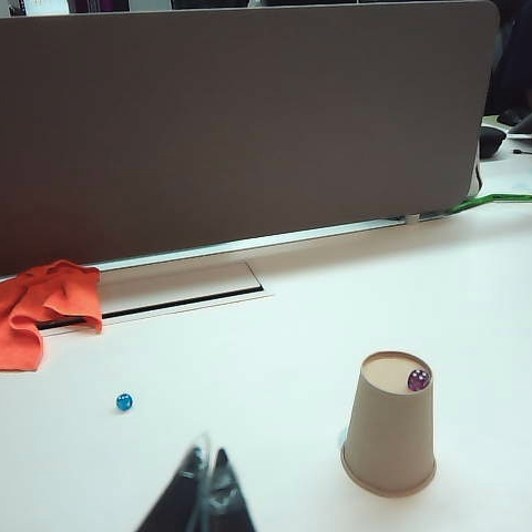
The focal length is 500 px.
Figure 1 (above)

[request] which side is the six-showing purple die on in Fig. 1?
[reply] Right.
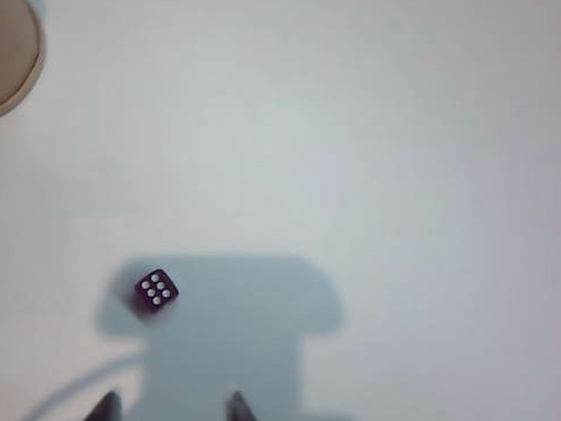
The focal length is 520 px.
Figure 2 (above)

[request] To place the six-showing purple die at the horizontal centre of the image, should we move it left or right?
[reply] Right.
